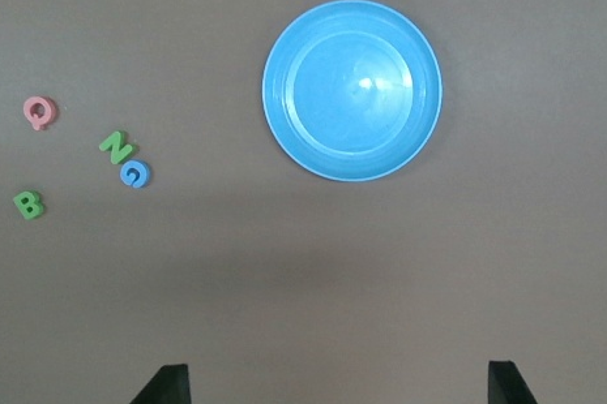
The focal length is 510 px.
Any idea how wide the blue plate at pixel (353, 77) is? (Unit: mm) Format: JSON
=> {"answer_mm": 198}
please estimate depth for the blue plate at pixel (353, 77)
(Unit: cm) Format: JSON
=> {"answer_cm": 57.2}
